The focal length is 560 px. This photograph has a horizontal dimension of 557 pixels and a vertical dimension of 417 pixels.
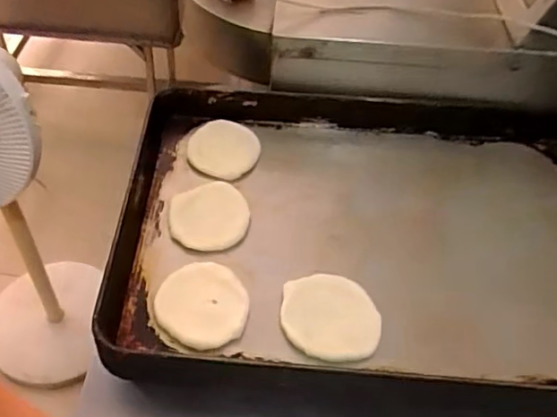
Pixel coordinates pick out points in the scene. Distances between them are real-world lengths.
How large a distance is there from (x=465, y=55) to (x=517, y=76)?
3.27 inches

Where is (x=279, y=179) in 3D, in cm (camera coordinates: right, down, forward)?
(0.1, -3.8, 74.3)

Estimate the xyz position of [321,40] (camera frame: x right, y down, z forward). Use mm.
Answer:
(56, -219, 740)

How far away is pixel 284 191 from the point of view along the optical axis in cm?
72.0

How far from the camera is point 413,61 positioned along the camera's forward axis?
756mm

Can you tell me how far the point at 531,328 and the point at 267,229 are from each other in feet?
0.99

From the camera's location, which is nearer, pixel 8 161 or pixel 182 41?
pixel 8 161

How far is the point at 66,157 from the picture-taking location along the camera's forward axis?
202.6cm

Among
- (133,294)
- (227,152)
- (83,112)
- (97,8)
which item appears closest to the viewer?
(133,294)

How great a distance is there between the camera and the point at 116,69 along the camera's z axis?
1803mm

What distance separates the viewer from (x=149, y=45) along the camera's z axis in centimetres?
139.7

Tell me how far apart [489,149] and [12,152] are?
68.7 centimetres

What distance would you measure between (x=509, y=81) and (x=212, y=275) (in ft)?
1.58

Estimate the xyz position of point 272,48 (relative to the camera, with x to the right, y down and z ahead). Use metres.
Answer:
(-0.008, -0.216, 0.761)

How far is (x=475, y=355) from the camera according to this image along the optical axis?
610 millimetres

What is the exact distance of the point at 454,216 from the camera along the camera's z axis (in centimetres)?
72.6

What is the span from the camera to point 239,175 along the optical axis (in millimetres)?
732

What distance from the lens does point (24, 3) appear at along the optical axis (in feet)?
4.71

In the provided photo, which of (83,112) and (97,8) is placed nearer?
(97,8)

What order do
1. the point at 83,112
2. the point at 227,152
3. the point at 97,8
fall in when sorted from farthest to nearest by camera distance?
1. the point at 83,112
2. the point at 97,8
3. the point at 227,152

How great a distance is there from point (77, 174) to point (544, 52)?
66.93 inches

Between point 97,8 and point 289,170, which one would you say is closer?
point 289,170
